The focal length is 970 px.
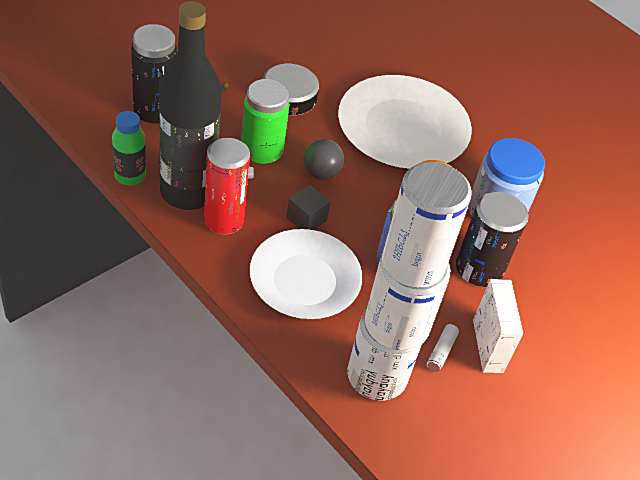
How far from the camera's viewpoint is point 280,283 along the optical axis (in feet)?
4.06

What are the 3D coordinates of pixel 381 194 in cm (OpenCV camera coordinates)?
(8.7, -6.4, 136.4)

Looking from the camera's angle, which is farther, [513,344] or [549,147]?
[549,147]

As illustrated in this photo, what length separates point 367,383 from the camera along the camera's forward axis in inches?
44.26

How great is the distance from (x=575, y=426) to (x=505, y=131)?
19.82 inches

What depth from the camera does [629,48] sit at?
165.1 centimetres

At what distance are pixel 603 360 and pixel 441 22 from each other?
67.7 cm

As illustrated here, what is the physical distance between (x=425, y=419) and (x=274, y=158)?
43.9 cm

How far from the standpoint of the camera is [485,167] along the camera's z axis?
4.235ft

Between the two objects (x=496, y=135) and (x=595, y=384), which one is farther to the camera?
(x=496, y=135)

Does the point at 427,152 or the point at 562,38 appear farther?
the point at 562,38

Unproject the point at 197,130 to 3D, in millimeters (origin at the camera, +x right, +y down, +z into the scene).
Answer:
(-151, -135, 1192)

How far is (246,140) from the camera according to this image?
4.419 feet

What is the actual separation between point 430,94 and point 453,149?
12.1 cm

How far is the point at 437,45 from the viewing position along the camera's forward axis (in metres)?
1.59

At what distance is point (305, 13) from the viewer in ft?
5.27

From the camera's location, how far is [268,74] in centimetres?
144.4
